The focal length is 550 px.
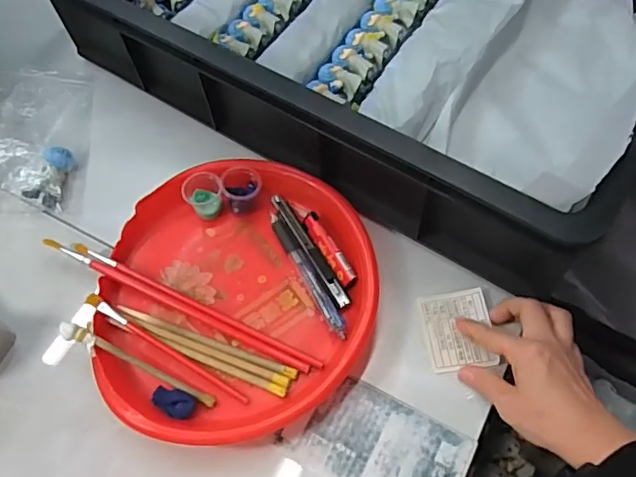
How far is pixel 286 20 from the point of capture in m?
0.618

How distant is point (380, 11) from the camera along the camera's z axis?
61.5 centimetres

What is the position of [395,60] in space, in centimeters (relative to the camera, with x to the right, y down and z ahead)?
(8.0, -18.5, 56.8)

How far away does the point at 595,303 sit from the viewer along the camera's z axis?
77.2cm

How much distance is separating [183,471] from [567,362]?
0.301 m

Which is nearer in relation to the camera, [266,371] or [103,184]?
[266,371]

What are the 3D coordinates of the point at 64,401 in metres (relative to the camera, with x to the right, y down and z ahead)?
(-0.211, 0.136, 0.455)

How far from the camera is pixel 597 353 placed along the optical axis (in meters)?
0.681

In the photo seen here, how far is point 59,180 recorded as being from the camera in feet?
1.813

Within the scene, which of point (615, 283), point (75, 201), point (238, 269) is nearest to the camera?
point (238, 269)

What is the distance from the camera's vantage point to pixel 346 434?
430mm

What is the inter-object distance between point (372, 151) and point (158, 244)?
0.729 ft

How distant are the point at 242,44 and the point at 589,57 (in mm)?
383

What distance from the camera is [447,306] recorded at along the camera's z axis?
475 millimetres

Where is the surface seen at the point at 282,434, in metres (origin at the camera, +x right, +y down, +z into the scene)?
(-0.028, 0.155, 0.431)

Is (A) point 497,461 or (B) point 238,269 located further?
(A) point 497,461

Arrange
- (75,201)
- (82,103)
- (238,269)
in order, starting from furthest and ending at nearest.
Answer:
(82,103) → (75,201) → (238,269)

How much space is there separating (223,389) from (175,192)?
195mm

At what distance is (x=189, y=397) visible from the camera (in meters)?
0.437

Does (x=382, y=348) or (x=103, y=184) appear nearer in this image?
(x=382, y=348)

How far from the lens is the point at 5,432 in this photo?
0.449 m

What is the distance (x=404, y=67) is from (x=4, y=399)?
48.0 cm

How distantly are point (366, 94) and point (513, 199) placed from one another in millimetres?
229
